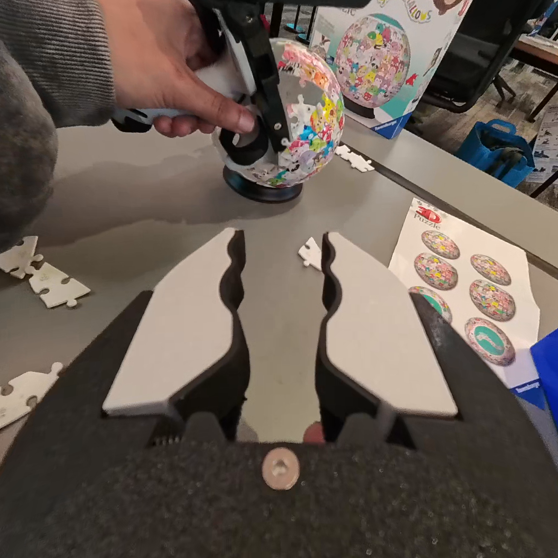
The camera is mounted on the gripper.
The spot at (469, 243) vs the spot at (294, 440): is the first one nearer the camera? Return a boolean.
false
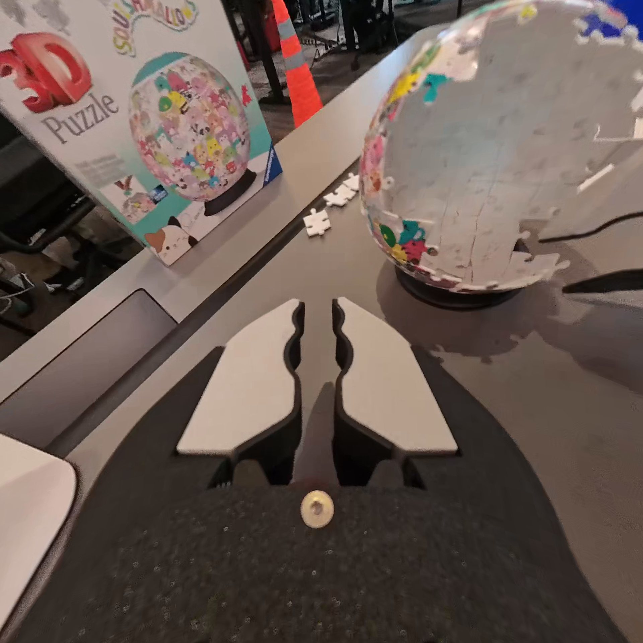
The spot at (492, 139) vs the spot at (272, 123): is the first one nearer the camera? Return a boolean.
true
